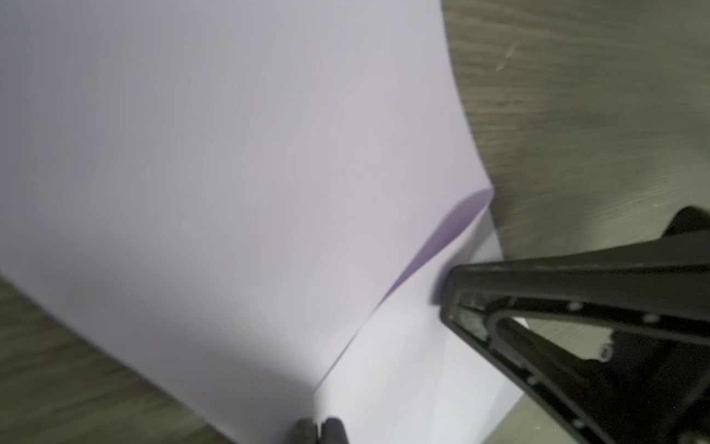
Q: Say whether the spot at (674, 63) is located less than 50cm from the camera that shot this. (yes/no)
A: yes
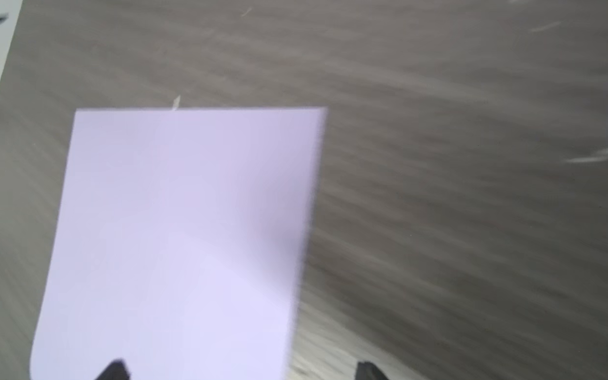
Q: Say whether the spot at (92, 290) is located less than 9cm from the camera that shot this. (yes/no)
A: no
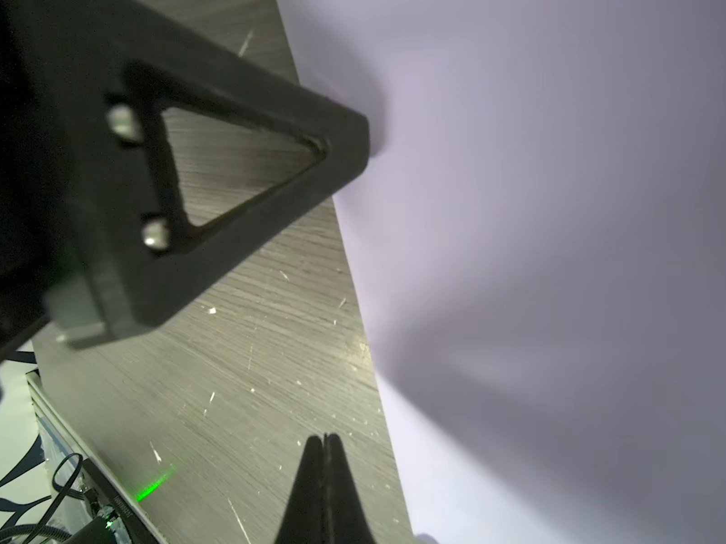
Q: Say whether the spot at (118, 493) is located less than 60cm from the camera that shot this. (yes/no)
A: yes
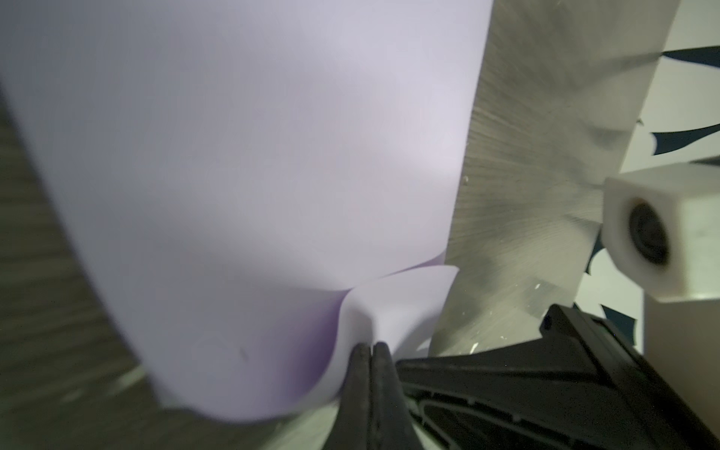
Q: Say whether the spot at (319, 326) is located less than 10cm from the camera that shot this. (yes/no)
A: yes
